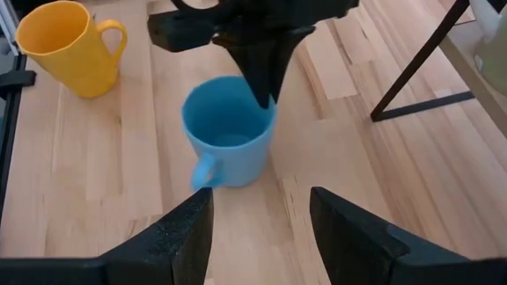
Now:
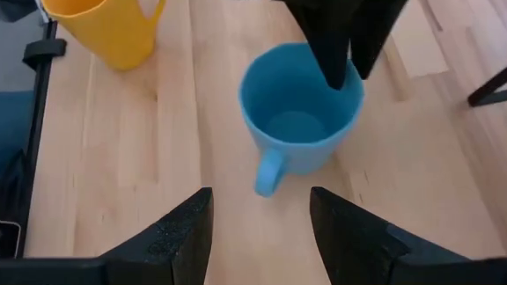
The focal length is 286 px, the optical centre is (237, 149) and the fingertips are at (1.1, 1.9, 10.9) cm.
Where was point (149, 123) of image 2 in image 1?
[114, 144]
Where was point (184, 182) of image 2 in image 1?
[146, 193]
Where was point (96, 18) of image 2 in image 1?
[66, 55]
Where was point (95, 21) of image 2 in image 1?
[65, 58]
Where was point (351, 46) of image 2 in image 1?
[270, 78]
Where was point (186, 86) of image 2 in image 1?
[147, 110]
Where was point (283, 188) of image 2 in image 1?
[229, 193]
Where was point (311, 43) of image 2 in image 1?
[245, 75]
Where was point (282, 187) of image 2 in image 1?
[228, 192]
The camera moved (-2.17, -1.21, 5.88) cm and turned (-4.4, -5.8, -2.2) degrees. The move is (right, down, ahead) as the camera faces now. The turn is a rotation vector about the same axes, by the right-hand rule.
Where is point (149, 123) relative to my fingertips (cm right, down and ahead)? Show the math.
Match in image 1: (114, 144)
Lens distortion: small
Without the rotation = (114, 144) rotated by (4.4, 5.8, 2.2) degrees = (147, 119)
Parallax in y = 119 − 123 = -4 px, too small to triangulate
Depth ≈ 32.9 cm
Right of the camera = (x − centre x) × depth ÷ focal length = (149 − 237) × 32.9 ÷ 286 = -10.1 cm
Down from the camera = (y − centre y) × depth ÷ focal length = (123 − 149) × 32.9 ÷ 286 = -3.0 cm
From the fingertips = (right, down, depth) − fingertips = (-10.1, -3.0, 32.9) − (1.1, 1.9, 10.9) = (-11.2, -4.9, 22.0) cm
If I closed now, would that point be between the fingertips? no
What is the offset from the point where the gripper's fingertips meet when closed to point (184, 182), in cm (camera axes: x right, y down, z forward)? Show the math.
Match in image 1: (146, 193)
Lens distortion: small
Without the rotation = (146, 193) rotated by (4.4, 5.8, 2.2) degrees = (176, 167)
Parallax in y = 167 − 182 = -15 px
Pixels from centre = 167 − 149 = 18 px
Depth = (focal length × move down − pixels from centre × move ahead) ÷ parallax = (286 × (-1.21) − 18 × 5.88) ÷ (-15) = (-346.06 − 105.84) ÷ (-15) = -451.9 ÷ (-15) = 30.1 cm
Right of the camera = (x − centre x) × depth ÷ focal length = (184 − 237) × 30.1 ÷ 286 = -5.6 cm
Down from the camera = (y − centre y) × depth ÷ focal length = (182 − 149) × 30.1 ÷ 286 = 3.5 cm
From the fingertips = (right, down, depth) − fingertips = (-5.6, 3.5, 30.1) − (1.1, 1.9, 10.9) = (-6.7, 1.6, 19.2) cm
If I closed now, would that point be between the fingertips? no
